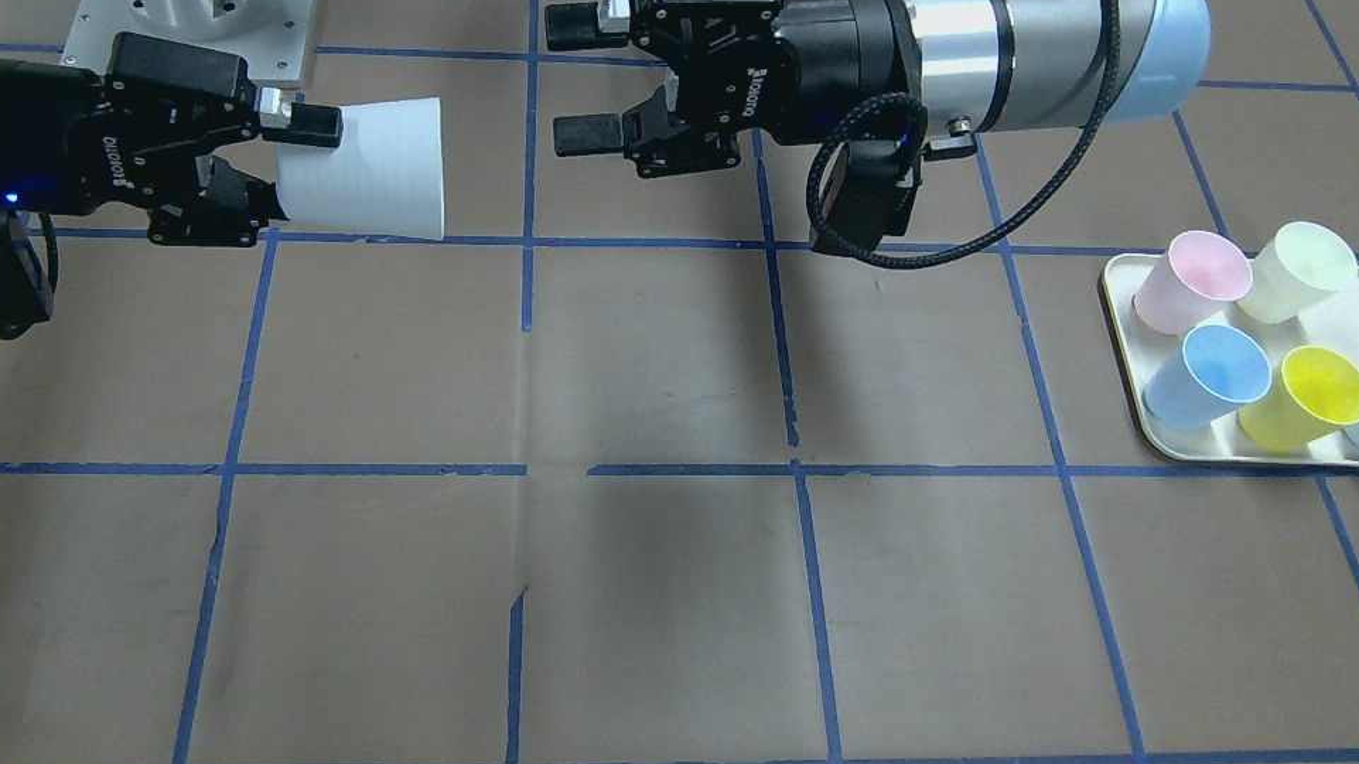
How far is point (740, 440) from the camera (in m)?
0.875
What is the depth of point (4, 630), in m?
0.768
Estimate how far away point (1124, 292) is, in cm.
96.6
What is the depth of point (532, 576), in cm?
80.5
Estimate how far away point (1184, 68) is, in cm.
47.9
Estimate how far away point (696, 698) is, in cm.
76.7
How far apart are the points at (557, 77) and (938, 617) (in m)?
0.665
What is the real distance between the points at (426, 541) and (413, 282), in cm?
25.6
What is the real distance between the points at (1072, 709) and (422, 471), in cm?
55.8
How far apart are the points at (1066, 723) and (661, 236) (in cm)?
54.4
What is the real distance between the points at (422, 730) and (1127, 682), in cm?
56.0
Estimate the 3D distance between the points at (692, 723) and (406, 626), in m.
0.236
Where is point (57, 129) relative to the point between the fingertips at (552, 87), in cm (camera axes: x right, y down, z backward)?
-23.5, 2.7, 2.9
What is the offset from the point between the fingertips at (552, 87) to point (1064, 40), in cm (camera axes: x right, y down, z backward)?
24.6, -1.5, 2.9
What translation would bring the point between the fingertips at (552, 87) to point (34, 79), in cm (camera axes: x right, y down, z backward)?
-24.9, 0.2, 2.3
